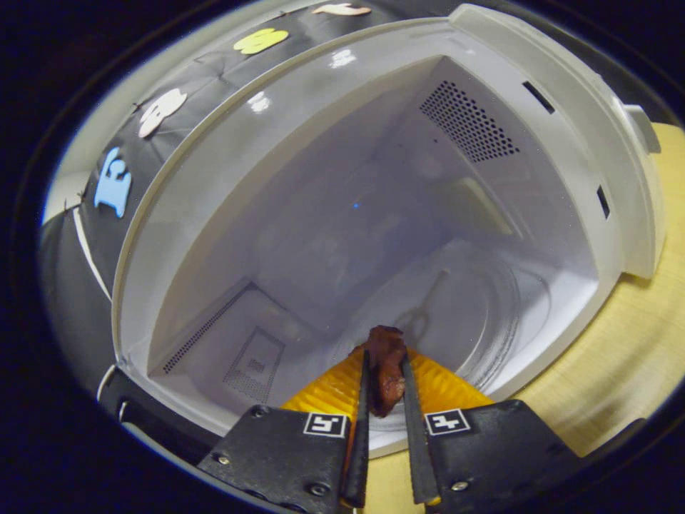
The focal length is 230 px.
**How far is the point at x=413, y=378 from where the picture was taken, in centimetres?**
8.9 cm

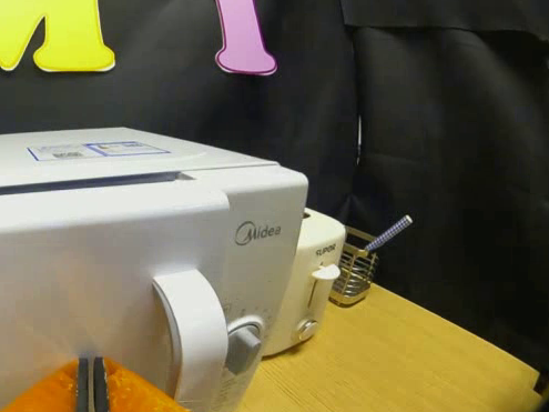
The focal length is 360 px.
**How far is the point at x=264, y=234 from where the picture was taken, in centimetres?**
18.2 cm

